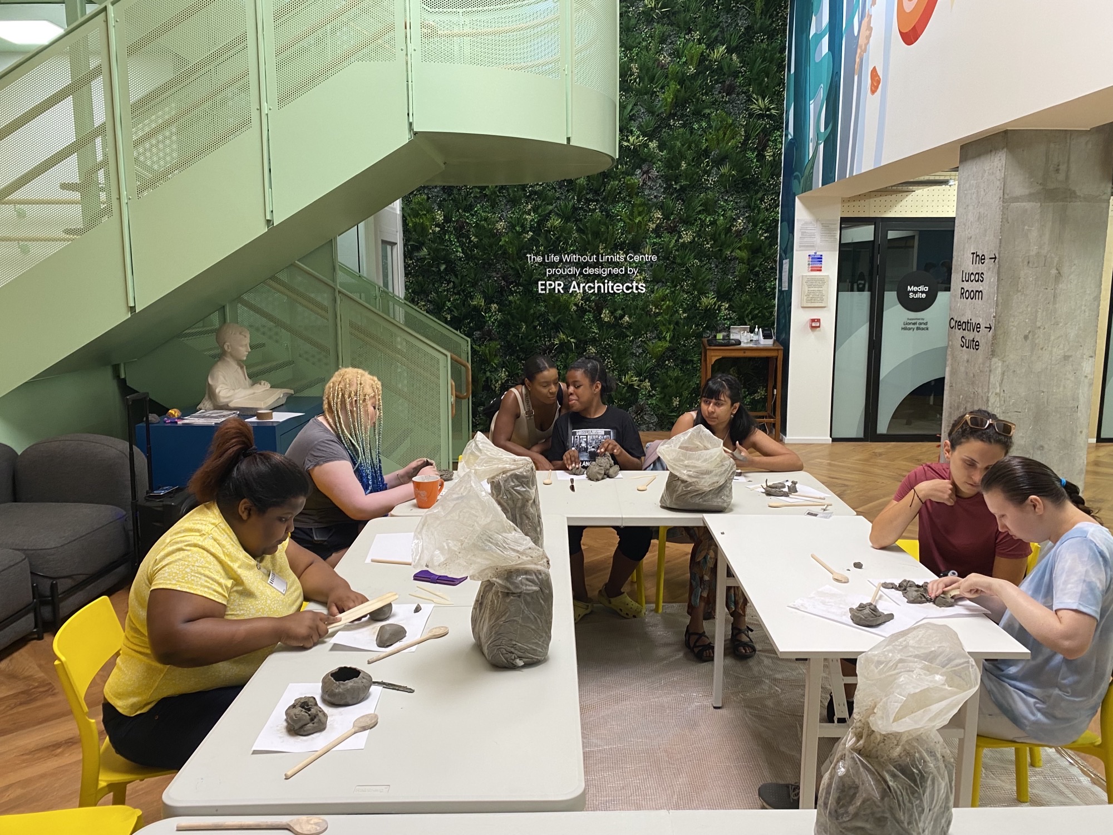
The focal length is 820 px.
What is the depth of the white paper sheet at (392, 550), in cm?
285.9
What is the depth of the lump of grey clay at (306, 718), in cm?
169.1
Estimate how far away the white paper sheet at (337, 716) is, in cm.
169.8
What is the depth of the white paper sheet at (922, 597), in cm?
235.0
